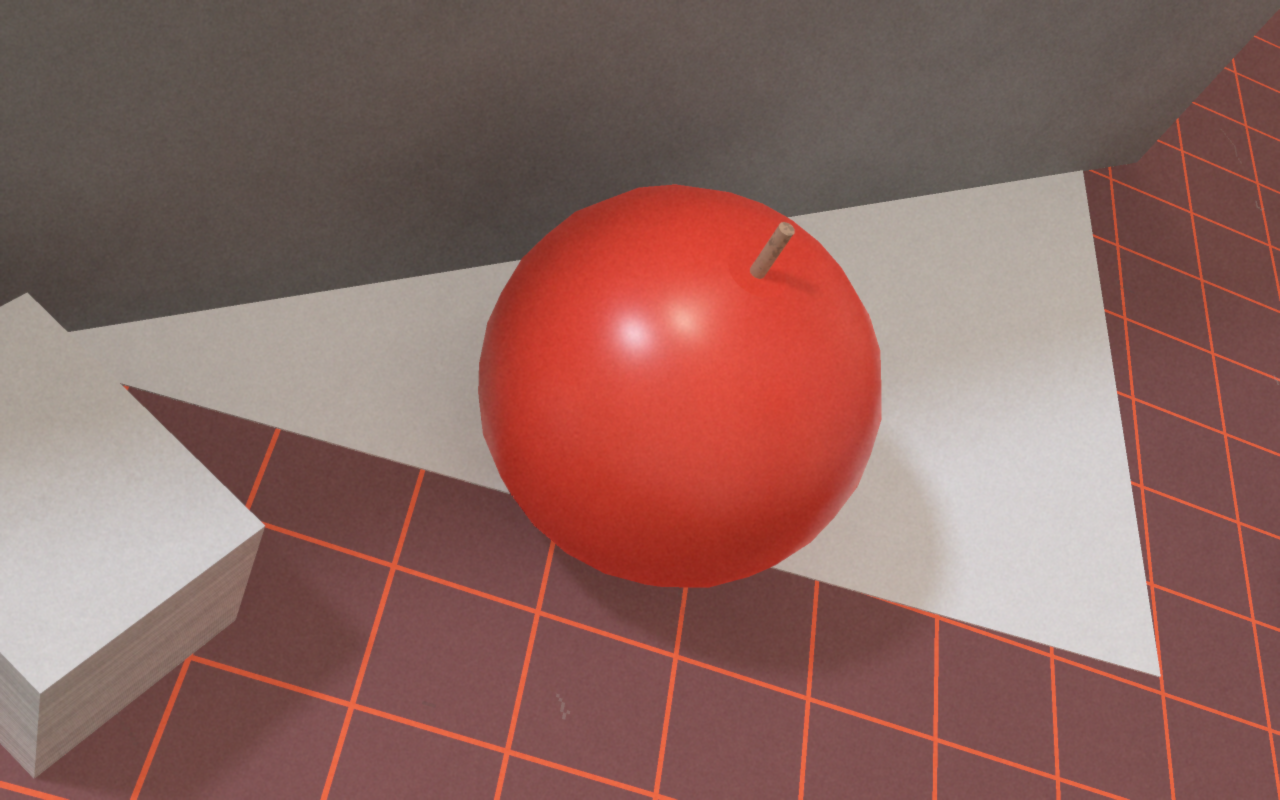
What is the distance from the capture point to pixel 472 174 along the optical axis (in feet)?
0.80

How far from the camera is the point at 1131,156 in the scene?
373mm

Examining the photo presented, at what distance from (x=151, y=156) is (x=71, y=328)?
0.04m

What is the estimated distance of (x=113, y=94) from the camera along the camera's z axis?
191mm

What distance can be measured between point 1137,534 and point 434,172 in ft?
0.55

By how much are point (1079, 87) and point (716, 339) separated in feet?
0.55

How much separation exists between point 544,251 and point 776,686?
0.09m

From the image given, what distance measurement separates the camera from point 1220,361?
34.2 cm

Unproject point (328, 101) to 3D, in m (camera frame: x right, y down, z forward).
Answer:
(-0.048, -0.046, 0.212)

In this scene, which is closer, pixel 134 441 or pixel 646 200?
pixel 134 441

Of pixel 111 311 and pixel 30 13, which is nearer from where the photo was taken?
pixel 30 13

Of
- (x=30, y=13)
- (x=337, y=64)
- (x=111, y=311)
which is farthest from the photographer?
(x=111, y=311)

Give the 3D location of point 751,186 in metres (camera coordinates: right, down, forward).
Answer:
(0.024, -0.045, 0.293)

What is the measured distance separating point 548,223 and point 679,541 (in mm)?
86

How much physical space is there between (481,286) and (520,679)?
0.08m

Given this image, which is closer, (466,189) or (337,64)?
(337,64)

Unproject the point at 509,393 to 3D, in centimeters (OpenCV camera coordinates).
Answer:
(-2.0, -0.1, 21.1)

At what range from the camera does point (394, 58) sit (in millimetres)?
210

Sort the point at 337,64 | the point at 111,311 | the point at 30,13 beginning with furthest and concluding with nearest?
the point at 111,311
the point at 337,64
the point at 30,13

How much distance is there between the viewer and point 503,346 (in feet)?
0.70

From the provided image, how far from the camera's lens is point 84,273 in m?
0.22

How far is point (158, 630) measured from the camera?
18.7cm

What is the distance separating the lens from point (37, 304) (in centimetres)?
19.7
